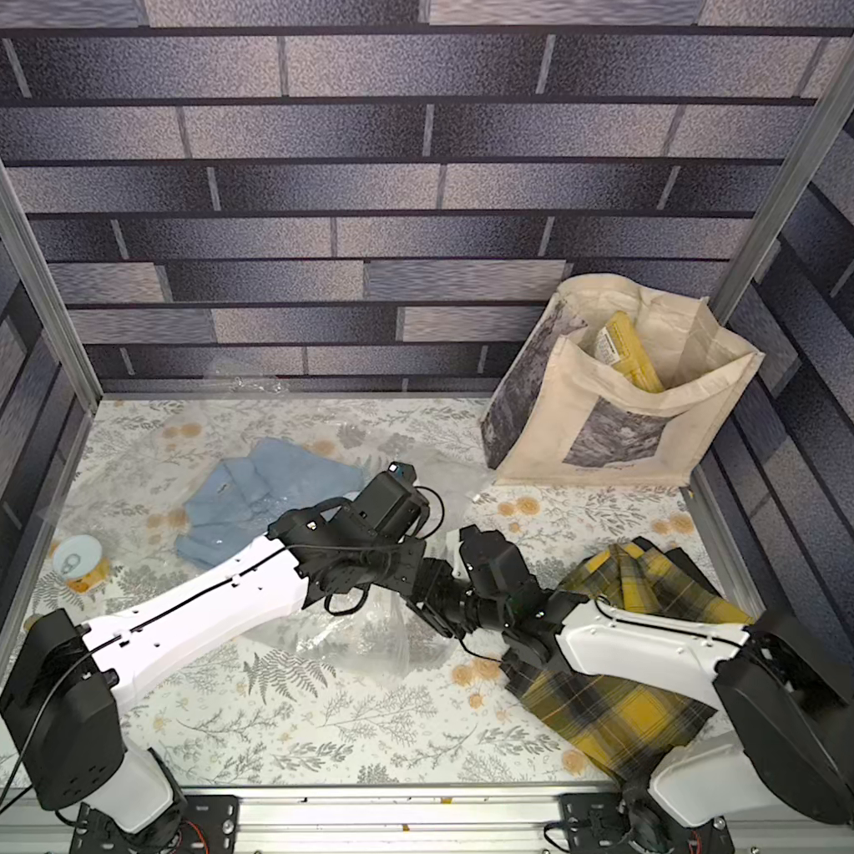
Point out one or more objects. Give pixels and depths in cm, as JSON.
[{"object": "white round tape roll", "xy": [76, 557], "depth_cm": 93.4}]
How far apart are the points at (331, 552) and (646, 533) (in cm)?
71.5
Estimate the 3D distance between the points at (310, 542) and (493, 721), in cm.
46.9
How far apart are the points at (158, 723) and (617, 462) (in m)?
0.822
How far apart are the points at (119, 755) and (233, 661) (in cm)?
43.4
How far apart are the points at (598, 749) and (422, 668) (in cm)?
24.9
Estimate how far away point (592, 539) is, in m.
1.027
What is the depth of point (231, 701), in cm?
85.6
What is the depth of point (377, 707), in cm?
85.3
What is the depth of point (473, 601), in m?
0.755
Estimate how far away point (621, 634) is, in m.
0.575
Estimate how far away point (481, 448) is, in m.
1.148
